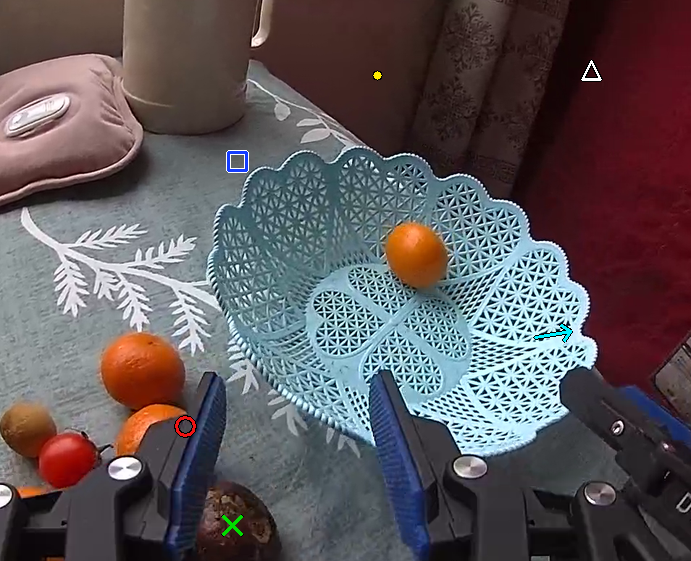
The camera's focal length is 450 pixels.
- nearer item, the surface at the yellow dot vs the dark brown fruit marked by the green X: the dark brown fruit marked by the green X
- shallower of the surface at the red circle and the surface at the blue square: the surface at the red circle
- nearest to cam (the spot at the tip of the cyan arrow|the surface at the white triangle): the spot at the tip of the cyan arrow
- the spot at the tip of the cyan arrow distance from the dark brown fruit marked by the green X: 21 centimeters
